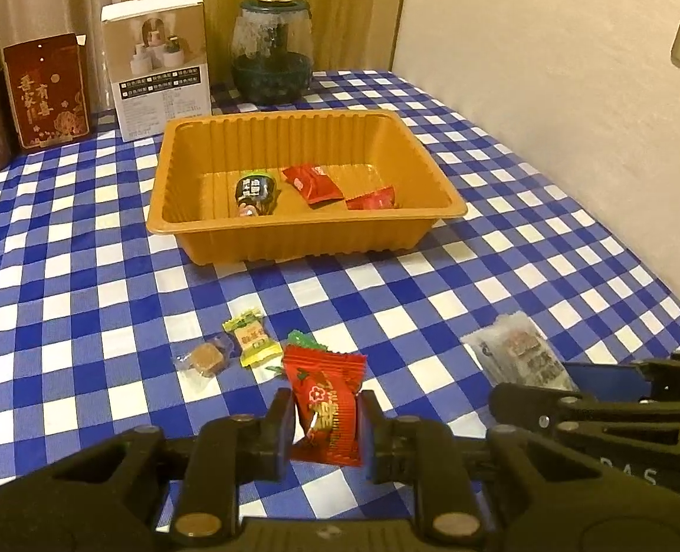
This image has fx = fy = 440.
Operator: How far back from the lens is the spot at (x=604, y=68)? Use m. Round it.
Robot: From where the picture was taken, the spot at (x=604, y=68) is about 0.43 m away.
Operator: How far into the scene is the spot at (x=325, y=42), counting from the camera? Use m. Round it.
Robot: The range from the camera to the spot at (x=325, y=42) is 0.72 m.
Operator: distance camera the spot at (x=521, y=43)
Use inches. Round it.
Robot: The spot at (x=521, y=43) lies at roughly 21 in from the camera.
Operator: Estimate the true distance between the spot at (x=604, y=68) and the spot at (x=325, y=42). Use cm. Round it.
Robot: Between the spot at (x=604, y=68) and the spot at (x=325, y=42), the distance is 49 cm.
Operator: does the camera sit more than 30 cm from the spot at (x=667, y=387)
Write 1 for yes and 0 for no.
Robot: 0
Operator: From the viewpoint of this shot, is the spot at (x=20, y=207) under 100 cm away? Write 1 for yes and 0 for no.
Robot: 1
